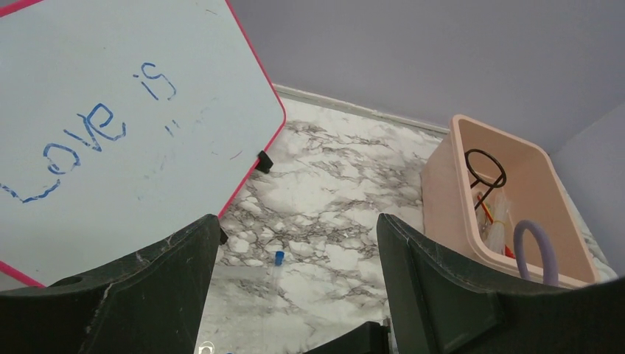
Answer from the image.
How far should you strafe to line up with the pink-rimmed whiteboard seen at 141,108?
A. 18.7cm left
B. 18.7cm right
A. 18.7cm left
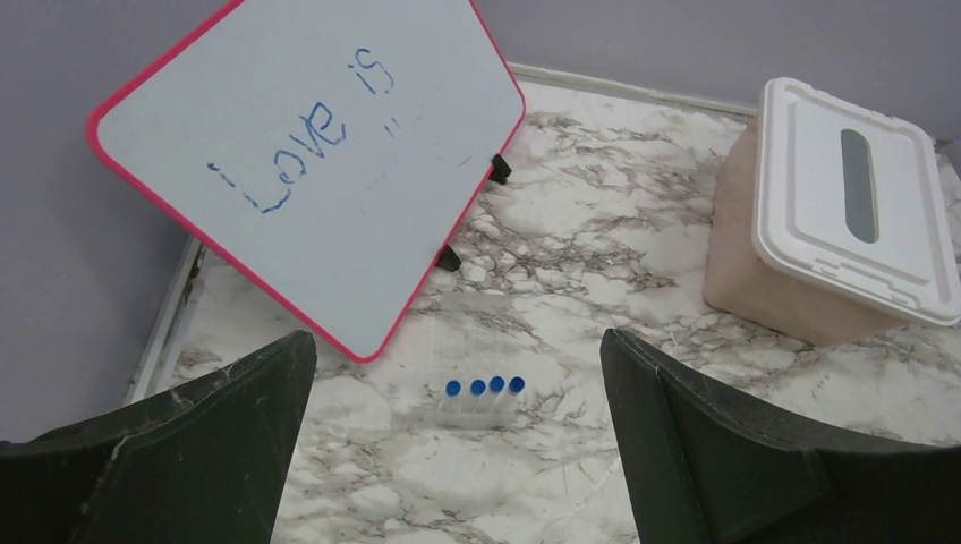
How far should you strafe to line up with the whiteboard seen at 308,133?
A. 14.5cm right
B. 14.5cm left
B. 14.5cm left
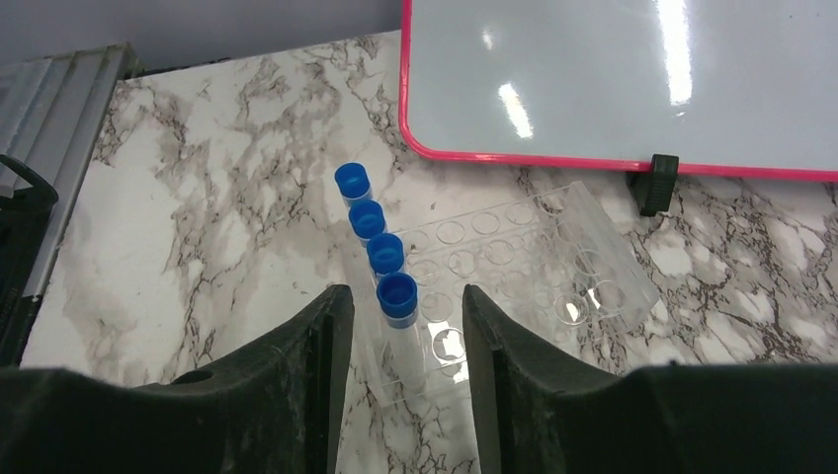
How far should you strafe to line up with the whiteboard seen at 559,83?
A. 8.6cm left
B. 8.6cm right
B. 8.6cm right
